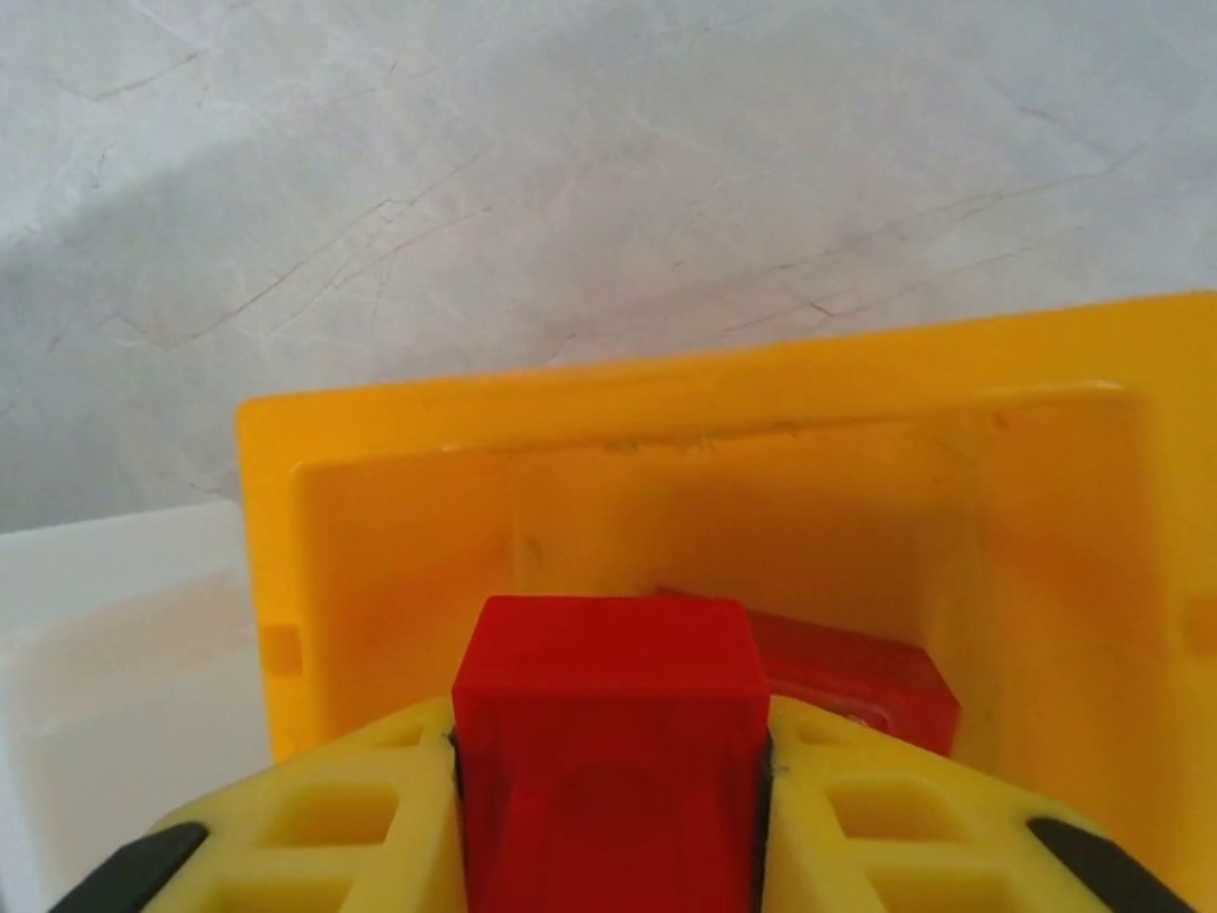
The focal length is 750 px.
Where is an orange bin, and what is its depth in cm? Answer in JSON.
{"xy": [985, 493], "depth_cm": 14.7}
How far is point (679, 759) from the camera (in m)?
0.074
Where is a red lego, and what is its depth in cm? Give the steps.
Location: (611, 714)
Opposite edges: (461, 755), (765, 755)
Apparent size = 765 − 461 = 304 px
Physical size ≈ 3.1 cm
Distance from the camera = focal length × physical size ÷ apparent size = 750 × 3.1 ÷ 304 = 7.6 cm
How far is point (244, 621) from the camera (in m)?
0.173
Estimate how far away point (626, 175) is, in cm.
16.5
